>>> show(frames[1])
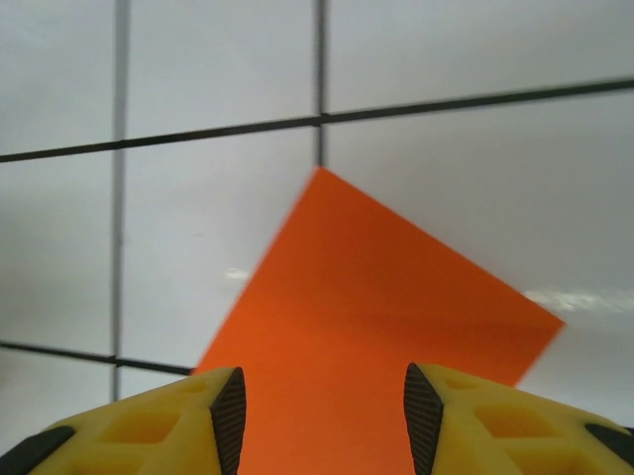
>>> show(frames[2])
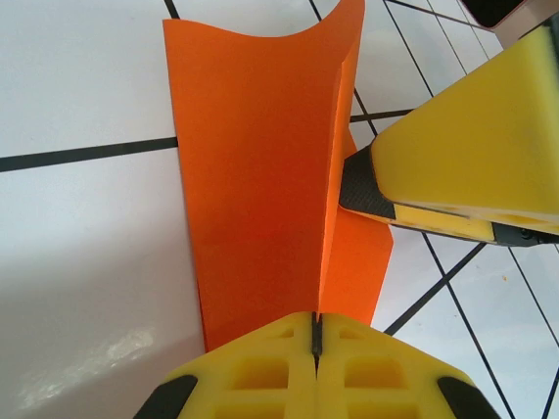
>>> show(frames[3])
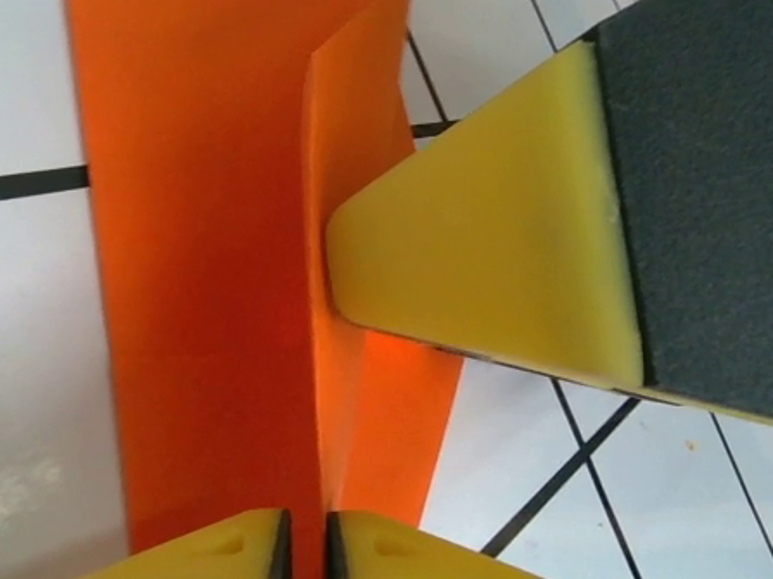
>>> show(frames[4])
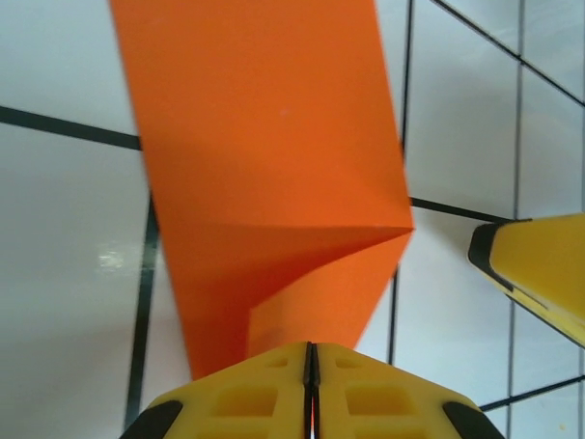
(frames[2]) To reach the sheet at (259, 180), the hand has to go left.
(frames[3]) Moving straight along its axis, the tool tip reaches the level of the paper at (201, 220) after 2.0 in.
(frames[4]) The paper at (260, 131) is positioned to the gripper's left.
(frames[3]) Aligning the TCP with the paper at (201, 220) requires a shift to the left.
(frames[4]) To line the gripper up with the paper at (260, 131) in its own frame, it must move 1.7 in up.
